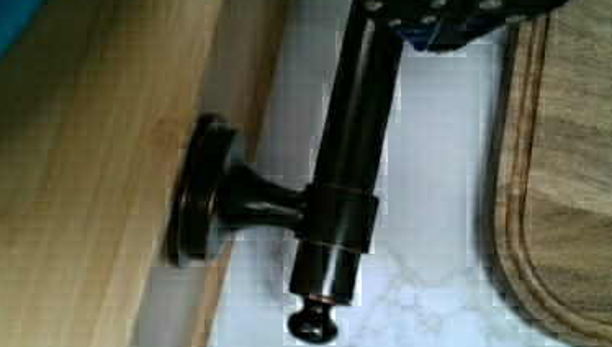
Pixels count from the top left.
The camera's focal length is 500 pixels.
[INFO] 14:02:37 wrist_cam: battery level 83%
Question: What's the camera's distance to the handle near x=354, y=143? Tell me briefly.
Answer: The handle near x=354, y=143 has a depth from the camera of 6.1 in.

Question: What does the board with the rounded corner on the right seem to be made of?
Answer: Wood

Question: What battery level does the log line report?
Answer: The log line reports a battery level of 83%.

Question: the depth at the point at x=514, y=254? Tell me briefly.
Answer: In camera coordinates, the point at x=514, y=254 has a depth of 9.1 in.

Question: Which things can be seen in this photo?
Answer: Dark bar with a mount, wooden surfaces, marbled surface, part of a gripper

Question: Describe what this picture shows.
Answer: A dark, glossy bar with a round mount and a knobbed end lies over a pale marbled surface, between two wooden pieces.

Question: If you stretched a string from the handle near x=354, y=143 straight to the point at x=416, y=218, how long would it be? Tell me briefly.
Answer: Measured point to point, the handle near x=354, y=143 and the point at x=416, y=218 are 4.1 in apart.

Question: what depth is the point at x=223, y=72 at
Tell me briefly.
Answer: From the lens, the point at x=223, y=72 is about 5.7 in away.

